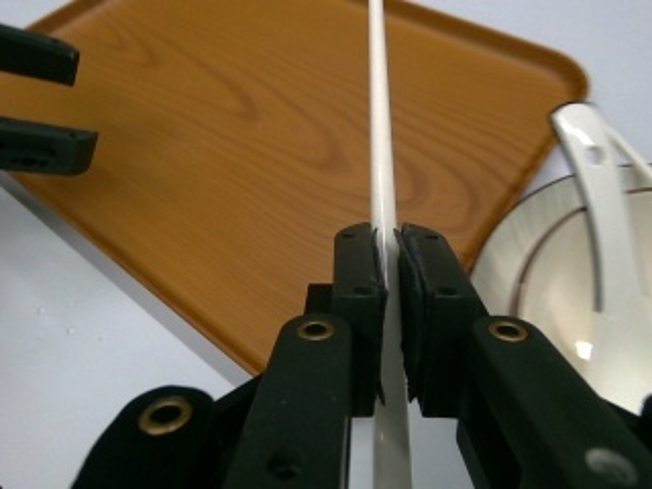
Q1. Is it the point at (414, 86) or the white spoon located at (598, 231) that's closer to the camera?
A1. white spoon located at (598, 231)

Q2. For the log: distance between the point at (522, 298) and the white spoon located at (598, 231) in cm? Roughly is fine. Number only.
A2. 4

Q3. Where along the depth axis is the point at (17, 457), counting from the camera in cm? Roughly is fine. Number only.
A3. 19

Q4. Can you estimate how far the point at (304, 88) is from the point at (204, 127) in cm? Roughly is fine. Number only.
A4. 7

Q5. Less than 70 cm between the lens and the point at (204, 127)? (Y/N)
A5. Y

Q6. the point at (455, 298) or the point at (304, 88) nearer to camera
A6. point at (455, 298)

Q7. In this picture, how far from the camera is the point at (102, 359) in cm? Roughly is fine. Number only.
A7. 21

Q8. Range to the point at (522, 298) in cm? Roughly is fine. Number only.
A8. 13

